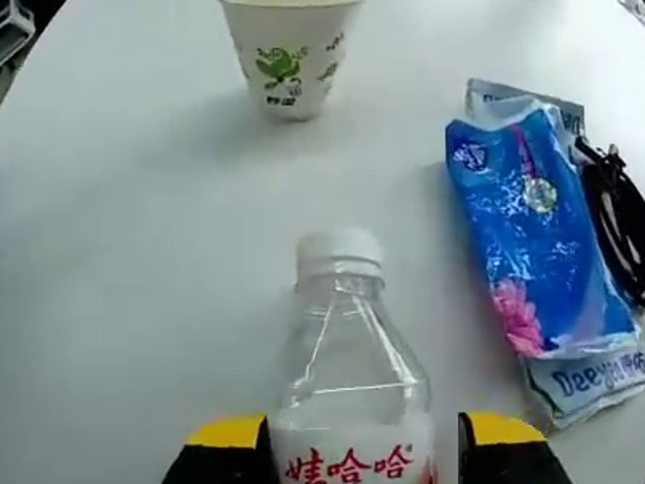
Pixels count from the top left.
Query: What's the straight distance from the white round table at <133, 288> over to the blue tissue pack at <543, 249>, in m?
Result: Best guess: 0.202 meters.
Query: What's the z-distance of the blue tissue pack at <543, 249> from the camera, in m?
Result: Estimated at 0.138 meters.
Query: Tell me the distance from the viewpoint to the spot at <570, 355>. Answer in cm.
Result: The camera is 10.3 centimeters from the spot at <570, 355>.
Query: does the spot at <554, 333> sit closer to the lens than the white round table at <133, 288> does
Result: Yes
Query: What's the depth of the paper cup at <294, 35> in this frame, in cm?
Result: I'd estimate 13.3 centimeters.
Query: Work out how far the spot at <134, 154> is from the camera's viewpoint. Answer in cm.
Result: It's 18.0 centimeters away.
